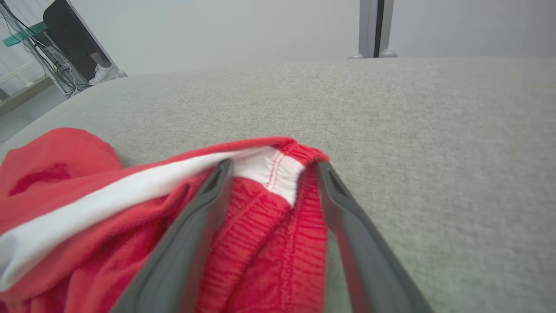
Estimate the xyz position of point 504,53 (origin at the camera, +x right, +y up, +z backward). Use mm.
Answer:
(468, 206, -410)

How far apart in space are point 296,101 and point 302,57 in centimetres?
42.4

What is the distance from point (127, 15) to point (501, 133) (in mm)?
944

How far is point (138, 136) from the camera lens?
8.76 inches

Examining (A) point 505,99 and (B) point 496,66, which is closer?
(A) point 505,99

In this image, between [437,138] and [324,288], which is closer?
[324,288]

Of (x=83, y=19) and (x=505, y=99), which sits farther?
(x=83, y=19)

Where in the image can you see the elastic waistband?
(278, 204)

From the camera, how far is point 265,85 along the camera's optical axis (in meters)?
0.24

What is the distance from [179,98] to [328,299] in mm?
266

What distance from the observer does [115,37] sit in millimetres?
768

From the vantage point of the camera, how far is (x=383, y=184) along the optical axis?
4.66 inches

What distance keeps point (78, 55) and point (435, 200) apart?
2015 millimetres

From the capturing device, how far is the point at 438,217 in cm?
10.0

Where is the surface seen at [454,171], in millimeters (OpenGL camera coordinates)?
(97, -9, -114)

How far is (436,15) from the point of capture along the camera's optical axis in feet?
1.37

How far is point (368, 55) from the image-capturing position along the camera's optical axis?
1.685 ft

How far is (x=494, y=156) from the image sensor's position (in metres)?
0.12
